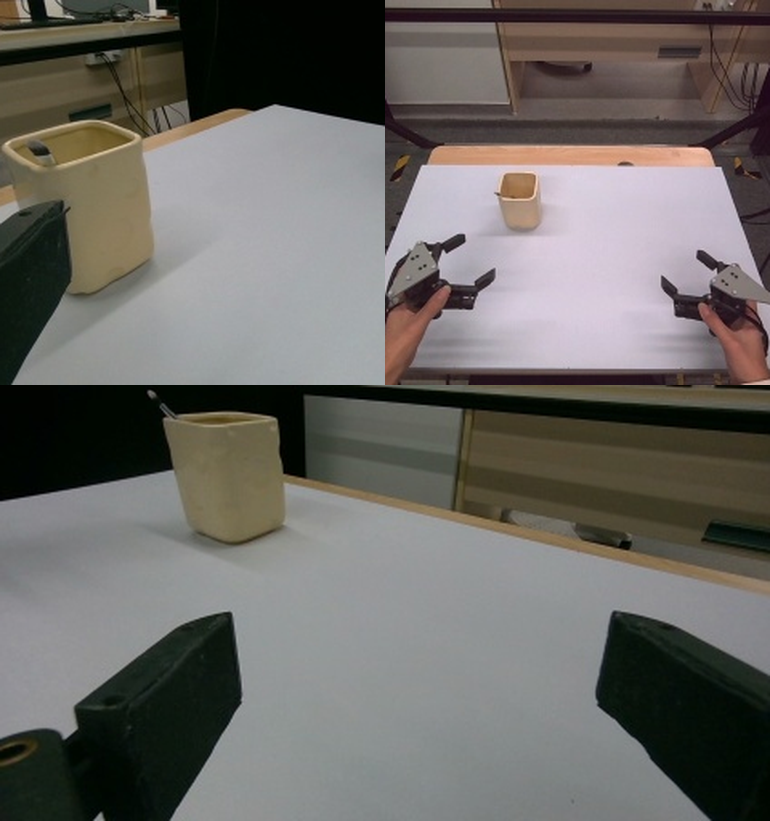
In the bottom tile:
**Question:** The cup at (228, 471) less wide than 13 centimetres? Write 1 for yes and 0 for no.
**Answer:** 1

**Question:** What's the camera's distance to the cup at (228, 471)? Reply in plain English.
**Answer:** The camera is separated from the cup at (228, 471) by 34.4 centimetres.

